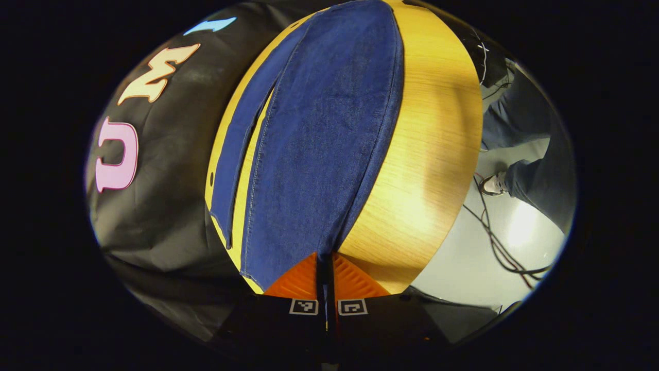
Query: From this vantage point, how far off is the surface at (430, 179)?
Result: around 0.102 meters
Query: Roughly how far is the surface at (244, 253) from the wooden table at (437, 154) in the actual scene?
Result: around 0.354 meters
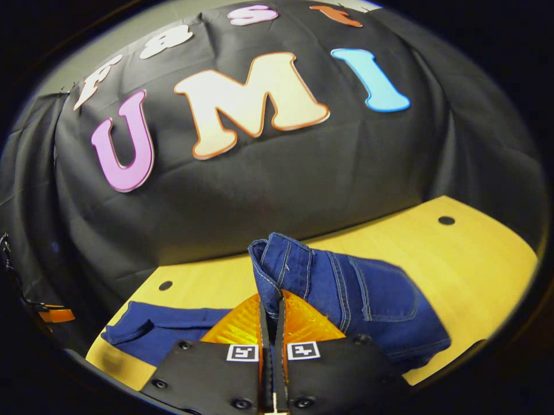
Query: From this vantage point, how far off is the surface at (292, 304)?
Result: around 0.110 meters
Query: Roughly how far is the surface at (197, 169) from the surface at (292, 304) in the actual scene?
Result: around 0.417 meters
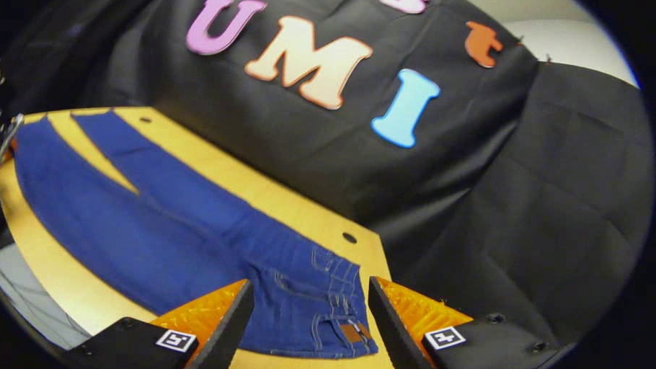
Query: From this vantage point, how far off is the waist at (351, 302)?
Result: around 0.397 meters
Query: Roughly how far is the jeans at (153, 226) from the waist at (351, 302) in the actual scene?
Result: around 0.393 meters
